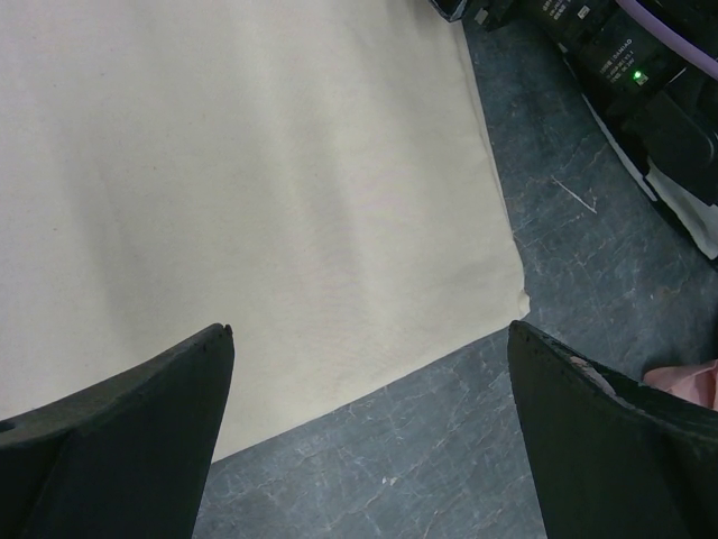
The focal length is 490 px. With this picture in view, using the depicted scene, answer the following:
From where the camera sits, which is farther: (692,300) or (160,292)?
(692,300)

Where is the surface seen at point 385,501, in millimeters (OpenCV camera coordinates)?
(20, 170, 354)

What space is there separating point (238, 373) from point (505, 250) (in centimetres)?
24.5

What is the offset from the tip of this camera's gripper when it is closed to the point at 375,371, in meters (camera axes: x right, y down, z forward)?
(0.009, 0.055, 0.206)

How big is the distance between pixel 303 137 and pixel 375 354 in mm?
163

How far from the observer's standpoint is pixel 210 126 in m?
0.312

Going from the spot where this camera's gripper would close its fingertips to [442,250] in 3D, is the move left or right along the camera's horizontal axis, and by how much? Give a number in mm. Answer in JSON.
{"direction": "right", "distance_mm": 64}

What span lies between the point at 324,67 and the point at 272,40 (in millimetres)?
40

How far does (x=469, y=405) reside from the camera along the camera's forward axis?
0.393 meters

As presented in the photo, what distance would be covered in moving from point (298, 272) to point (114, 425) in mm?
253

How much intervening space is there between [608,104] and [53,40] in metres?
0.447

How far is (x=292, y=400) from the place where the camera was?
0.326 meters

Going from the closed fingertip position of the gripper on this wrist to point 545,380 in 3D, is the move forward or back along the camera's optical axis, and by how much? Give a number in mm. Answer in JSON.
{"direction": "back", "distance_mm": 36}

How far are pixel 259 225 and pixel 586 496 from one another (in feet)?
0.871

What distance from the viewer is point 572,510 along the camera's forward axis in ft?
0.323

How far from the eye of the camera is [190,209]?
30.4 cm

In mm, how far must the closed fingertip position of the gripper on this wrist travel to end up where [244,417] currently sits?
194

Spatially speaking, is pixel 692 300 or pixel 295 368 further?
pixel 692 300

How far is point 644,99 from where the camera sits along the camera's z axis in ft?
1.003

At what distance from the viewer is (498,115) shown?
0.423 meters

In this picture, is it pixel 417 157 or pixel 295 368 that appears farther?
pixel 417 157

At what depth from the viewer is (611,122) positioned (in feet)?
1.537

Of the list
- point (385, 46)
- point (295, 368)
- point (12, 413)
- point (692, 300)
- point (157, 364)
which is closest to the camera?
point (157, 364)

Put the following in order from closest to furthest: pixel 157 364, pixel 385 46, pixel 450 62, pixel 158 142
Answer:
1. pixel 157 364
2. pixel 158 142
3. pixel 385 46
4. pixel 450 62

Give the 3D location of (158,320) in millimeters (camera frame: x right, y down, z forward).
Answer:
(-119, 31, 292)

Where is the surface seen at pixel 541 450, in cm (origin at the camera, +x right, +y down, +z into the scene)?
(4.5, 4.4, 11.6)

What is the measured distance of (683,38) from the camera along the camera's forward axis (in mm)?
277
